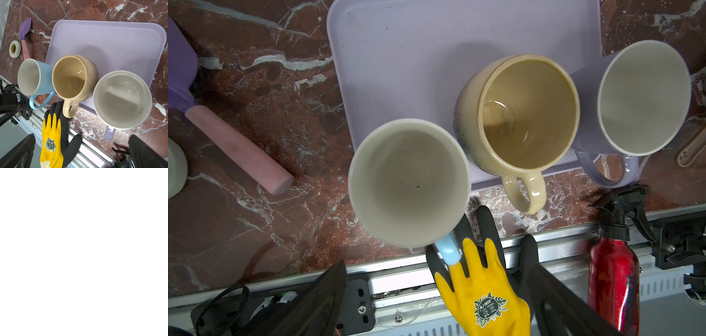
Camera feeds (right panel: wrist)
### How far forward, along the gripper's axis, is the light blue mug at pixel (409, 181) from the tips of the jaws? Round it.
approximately 14 cm

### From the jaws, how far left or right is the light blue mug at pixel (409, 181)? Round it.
left by 3 cm

